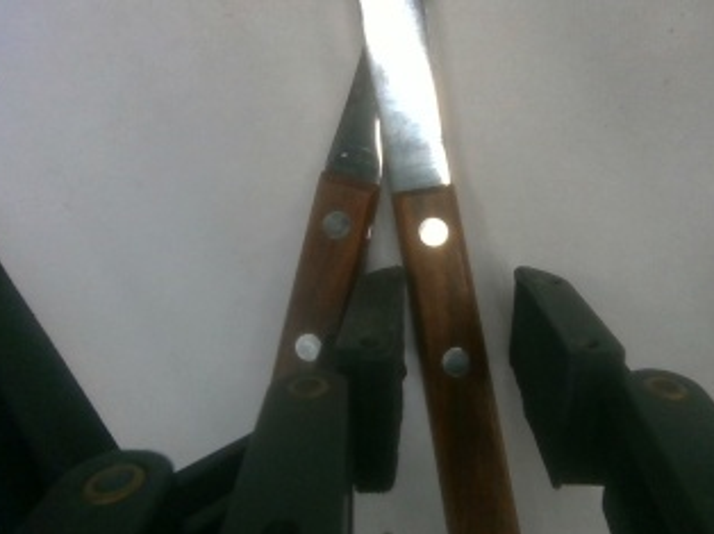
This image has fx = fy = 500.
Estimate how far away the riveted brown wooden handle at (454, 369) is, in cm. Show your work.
True size ≈ 1.4 cm
Edge pixels: (423, 375), (488, 363)
Size in pixels = √((488 - 423)² + (375 - 363)²) = 66 px
Depth = focal length · true size / size in pixels = 500 · 1.4 / 66 = 10.6 cm
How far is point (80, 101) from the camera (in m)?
0.114
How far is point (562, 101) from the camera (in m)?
0.110
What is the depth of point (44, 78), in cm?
11.4
